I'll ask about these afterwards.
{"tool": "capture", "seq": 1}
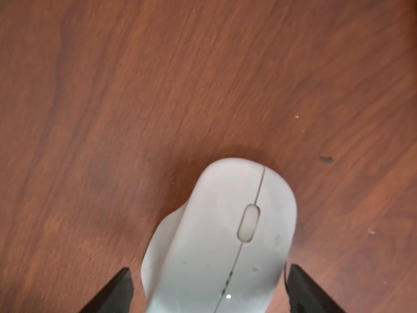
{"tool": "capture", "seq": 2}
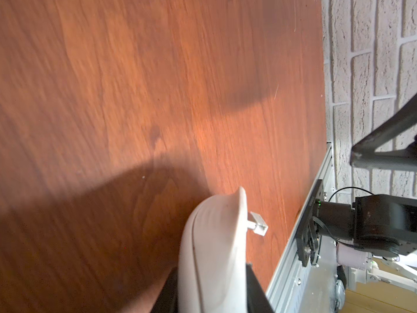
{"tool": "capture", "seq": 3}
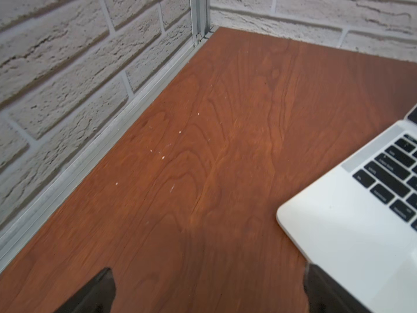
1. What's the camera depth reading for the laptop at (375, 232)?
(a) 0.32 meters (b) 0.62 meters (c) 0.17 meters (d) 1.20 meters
(c)
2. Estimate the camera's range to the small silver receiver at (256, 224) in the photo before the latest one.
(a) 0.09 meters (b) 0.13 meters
(b)
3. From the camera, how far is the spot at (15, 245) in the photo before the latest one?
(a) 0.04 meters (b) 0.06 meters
(b)
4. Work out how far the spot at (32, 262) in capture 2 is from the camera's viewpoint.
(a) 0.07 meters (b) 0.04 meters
(a)
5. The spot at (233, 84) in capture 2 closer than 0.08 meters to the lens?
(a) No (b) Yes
(a)
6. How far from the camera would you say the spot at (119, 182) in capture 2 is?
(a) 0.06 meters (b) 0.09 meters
(b)
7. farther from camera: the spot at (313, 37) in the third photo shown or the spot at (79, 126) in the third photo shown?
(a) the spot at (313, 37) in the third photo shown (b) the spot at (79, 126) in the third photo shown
(a)
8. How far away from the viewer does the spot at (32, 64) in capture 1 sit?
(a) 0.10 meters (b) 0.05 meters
(a)
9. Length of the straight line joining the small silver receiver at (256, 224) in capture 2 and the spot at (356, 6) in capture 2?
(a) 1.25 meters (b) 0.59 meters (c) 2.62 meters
(b)
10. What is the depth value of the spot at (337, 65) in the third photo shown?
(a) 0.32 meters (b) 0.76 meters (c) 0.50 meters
(a)
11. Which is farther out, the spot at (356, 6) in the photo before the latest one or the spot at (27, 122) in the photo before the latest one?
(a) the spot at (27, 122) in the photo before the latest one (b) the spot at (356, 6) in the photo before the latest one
(b)
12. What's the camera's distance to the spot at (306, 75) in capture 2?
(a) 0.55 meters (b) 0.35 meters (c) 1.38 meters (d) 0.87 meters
(b)
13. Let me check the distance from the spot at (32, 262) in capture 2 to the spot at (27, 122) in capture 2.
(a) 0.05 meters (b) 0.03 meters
(a)
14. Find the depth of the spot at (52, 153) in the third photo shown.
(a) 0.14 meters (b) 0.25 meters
(b)
